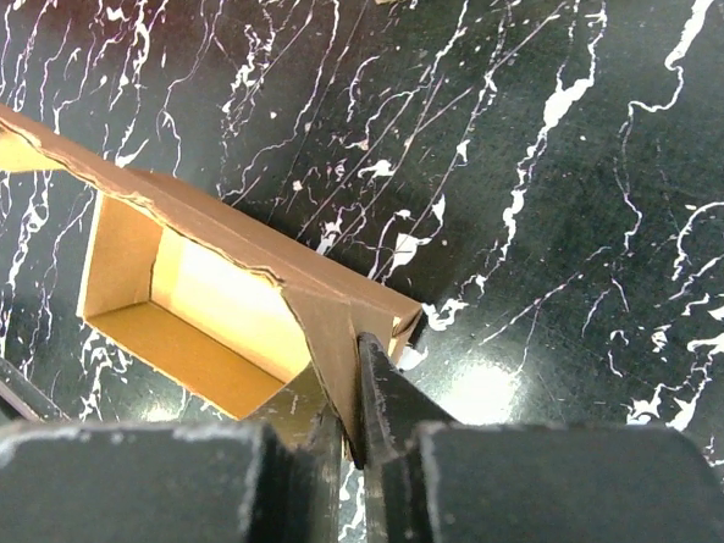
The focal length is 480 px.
Depth reading at the box located at column 209, row 278 (centimetres)?
Answer: 30.8 centimeters
Which of the two, the spot at pixel column 67, row 175 or the spot at pixel column 330, row 182, is further from the camera?
Answer: The spot at pixel column 67, row 175
Could you estimate how far the spot at pixel column 386, row 361 is from the camera (centimetres)?
Answer: 11.5 centimeters
So how far away from us is the spot at pixel column 352, row 489 in this picture (centimetres)?
Answer: 9.8 centimeters
How far back from the lens is the spot at pixel column 397, row 90 (centimetres)?
Answer: 27.3 centimeters
what is distance of the spot at pixel column 652, row 206 to the camera
Answer in centimetres.
Answer: 22.7 centimeters
Estimate depth: the spot at pixel column 5, row 304. Answer in centimetres.
Answer: 41.1 centimeters
Quick check: how far is the spot at pixel column 67, row 175 from the box located at column 209, row 278 (centimetres)?
Answer: 17.2 centimeters
